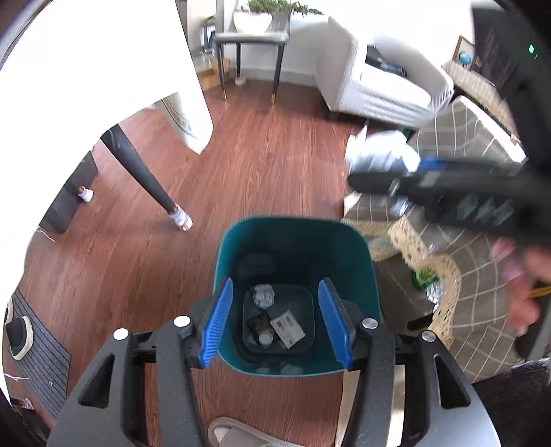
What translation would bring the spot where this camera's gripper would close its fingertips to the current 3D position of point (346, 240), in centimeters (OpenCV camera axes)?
(12.1, -1.3, 20.6)

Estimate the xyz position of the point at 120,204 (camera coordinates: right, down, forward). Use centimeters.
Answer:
(-57.6, -8.8, 64.0)

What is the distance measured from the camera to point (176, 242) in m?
0.59

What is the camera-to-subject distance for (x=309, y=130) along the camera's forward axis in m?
0.96

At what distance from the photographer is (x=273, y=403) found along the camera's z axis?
1.237ft

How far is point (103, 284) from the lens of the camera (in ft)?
1.57

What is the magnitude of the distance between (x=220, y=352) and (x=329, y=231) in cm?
24.4

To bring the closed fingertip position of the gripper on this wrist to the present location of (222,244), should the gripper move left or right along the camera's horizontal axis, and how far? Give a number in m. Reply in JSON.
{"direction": "left", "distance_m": 0.070}

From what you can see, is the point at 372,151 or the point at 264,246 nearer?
the point at 372,151

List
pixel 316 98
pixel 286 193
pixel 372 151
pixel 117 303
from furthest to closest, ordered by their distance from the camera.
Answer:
pixel 316 98 → pixel 286 193 → pixel 117 303 → pixel 372 151

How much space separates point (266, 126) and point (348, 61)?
0.52m

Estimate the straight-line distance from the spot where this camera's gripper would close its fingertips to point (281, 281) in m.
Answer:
0.41

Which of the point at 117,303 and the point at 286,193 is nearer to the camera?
the point at 117,303

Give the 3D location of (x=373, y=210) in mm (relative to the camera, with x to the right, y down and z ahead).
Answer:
(222, -37, 432)

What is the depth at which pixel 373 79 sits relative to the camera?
0.73 meters

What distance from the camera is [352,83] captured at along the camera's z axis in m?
0.76

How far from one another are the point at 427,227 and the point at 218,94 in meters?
1.41

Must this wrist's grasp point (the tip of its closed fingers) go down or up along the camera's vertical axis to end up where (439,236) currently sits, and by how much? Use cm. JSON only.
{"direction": "up", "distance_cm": 2.4}

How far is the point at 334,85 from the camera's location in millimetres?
837

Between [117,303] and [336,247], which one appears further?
[117,303]

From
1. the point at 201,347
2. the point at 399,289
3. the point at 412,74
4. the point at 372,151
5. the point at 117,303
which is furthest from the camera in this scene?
the point at 412,74

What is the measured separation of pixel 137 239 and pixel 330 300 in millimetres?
664

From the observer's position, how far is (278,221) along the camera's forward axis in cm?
32.4

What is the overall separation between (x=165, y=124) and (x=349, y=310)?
1.21m

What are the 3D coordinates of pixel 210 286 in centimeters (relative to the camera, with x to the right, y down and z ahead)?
(-16.8, 15.5, 52.9)

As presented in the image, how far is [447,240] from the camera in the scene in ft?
0.62

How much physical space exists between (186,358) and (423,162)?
0.18 m
